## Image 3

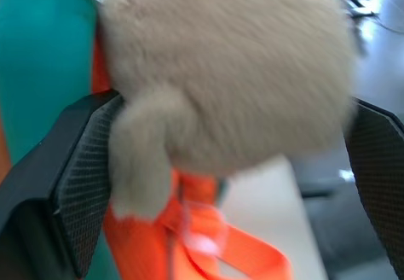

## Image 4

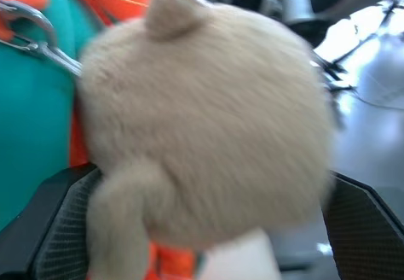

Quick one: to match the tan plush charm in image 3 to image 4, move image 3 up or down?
down
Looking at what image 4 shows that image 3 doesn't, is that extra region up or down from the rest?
up
